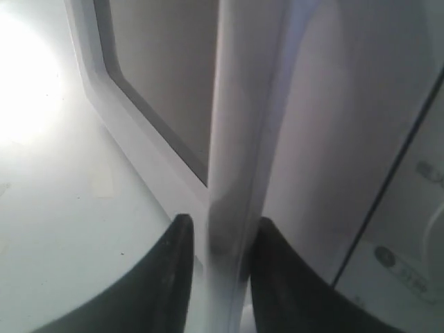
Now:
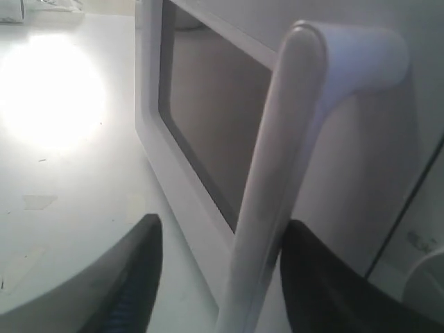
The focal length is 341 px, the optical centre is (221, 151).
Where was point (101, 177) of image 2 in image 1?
[58, 153]
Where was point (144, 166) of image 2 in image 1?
[104, 135]
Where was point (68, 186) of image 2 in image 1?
[22, 170]
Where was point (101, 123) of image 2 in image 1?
[47, 94]
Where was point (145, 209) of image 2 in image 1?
[112, 180]
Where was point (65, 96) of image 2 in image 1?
[1, 71]
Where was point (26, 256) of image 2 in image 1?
out of view
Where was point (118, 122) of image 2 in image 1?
[66, 91]
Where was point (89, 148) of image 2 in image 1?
[38, 124]
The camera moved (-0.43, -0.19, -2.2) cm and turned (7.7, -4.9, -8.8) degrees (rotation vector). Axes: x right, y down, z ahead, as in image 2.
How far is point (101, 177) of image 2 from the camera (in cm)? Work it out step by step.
In image 1: (58, 153)
Lens distortion: small
With the camera's turn undone = (58, 153) rotated by (-7.7, 4.9, 8.8) degrees = (90, 176)
Disparity in x = 90 - 101 = -11 px
Pixels from centre = 90 - 221 = -131 px
Depth = (focal length * move right - pixels from centre * move ahead) / disparity = (341 * (-0.43) - (-131) * (-2.2)) / (-11) = (-146.63 - 288.2) / (-11) = -434.83 / (-11) = 39.5 cm
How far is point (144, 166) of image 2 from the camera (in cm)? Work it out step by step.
In image 1: (104, 135)
Lens distortion: small
With the camera's turn undone = (104, 135) rotated by (-7.7, 4.9, 8.8) degrees = (136, 165)
Disparity in x = 136 - 144 = -8 px, too small to triangulate
Depth ≈ 41.8 cm
